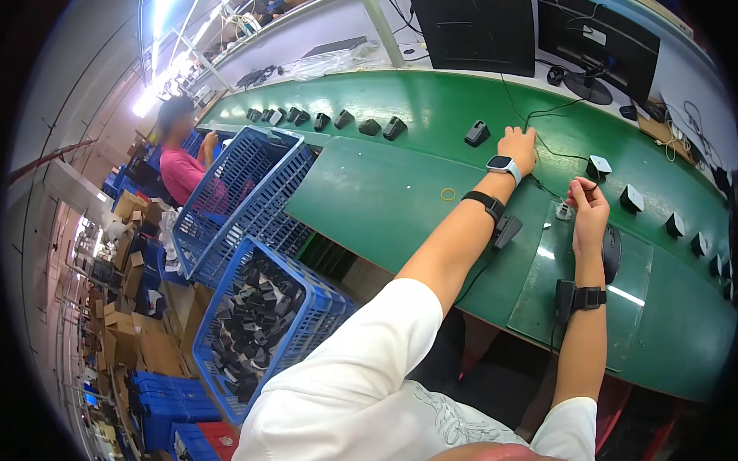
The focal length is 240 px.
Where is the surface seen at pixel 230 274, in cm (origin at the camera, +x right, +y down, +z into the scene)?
(-51.2, 16.4, 78.3)

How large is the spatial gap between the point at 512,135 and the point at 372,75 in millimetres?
799

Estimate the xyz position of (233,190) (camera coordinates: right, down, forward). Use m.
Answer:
(-0.710, -0.206, 1.119)

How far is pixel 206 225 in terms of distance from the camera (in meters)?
1.09

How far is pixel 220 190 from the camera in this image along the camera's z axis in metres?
1.06

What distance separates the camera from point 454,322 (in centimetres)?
63.4

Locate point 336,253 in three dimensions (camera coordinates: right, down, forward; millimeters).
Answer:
(-168, 117, 1237)

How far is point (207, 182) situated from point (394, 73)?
3.275 ft

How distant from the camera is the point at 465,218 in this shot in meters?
0.33

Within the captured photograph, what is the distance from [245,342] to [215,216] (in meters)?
0.76

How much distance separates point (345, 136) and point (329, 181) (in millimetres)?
180

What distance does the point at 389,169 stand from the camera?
0.61m

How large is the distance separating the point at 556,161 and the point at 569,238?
0.639 feet

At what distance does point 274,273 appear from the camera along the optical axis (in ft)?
2.42

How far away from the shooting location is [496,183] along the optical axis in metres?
0.36

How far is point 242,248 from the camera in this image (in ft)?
2.61

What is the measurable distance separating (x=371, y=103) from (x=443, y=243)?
668 millimetres

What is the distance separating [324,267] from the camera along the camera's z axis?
121.4 cm
